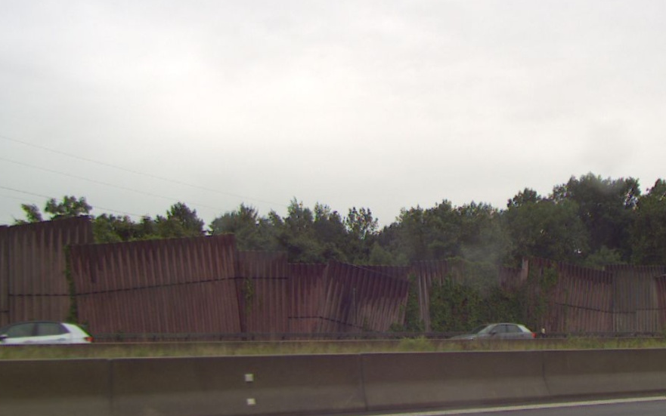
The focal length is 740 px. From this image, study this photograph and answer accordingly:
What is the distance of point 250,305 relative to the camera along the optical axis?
3241 cm

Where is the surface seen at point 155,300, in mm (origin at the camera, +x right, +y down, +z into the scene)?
(-7117, 3601, 30550)

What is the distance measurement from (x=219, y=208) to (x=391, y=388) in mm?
49012

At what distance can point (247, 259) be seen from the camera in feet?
107

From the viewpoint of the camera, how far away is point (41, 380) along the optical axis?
29.6ft

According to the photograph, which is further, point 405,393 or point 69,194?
point 69,194

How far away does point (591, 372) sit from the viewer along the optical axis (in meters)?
12.7

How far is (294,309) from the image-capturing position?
109ft

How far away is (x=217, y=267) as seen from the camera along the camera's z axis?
3179 cm

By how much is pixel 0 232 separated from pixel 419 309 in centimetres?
1827

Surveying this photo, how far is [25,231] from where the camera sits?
29.1m

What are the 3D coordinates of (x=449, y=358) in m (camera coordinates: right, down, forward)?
(1.86, 2.30, 11.56)

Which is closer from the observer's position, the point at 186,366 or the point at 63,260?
the point at 186,366

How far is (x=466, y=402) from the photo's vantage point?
11.0 m

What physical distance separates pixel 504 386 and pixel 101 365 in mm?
6207

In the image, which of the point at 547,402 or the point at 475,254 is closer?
the point at 547,402

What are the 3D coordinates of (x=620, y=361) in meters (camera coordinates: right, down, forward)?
(5.32, 2.71, 13.17)

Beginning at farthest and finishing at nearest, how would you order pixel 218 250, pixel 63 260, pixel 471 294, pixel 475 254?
pixel 475 254 → pixel 471 294 → pixel 218 250 → pixel 63 260

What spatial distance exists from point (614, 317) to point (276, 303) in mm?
21020

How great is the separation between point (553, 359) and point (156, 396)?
22.2 feet

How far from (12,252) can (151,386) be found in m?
21.5

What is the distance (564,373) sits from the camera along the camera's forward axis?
41.0 feet

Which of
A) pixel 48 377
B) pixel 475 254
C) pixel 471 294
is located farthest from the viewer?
pixel 475 254
